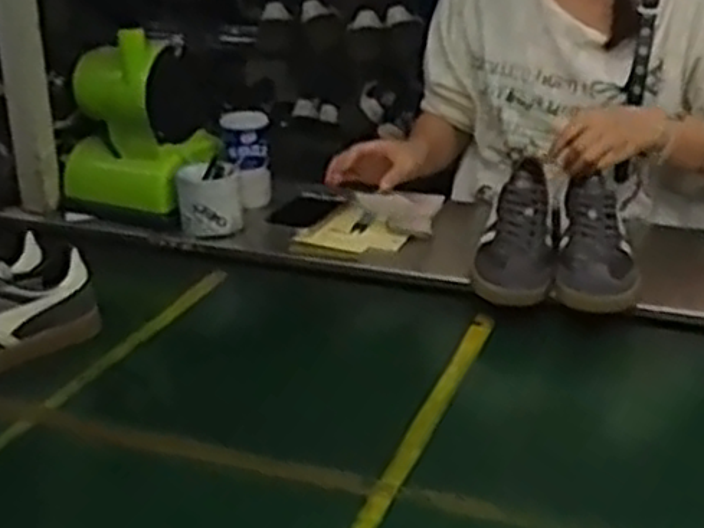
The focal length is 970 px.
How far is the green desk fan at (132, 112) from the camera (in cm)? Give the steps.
Endpoints: (141, 29), (141, 215)
Real size ≈ 24.7 cm
Size in the image = 215 - 29 = 186 px
Depth = focal length * real size / size in the image = 970 * 24.7 / 186 = 128.8 cm
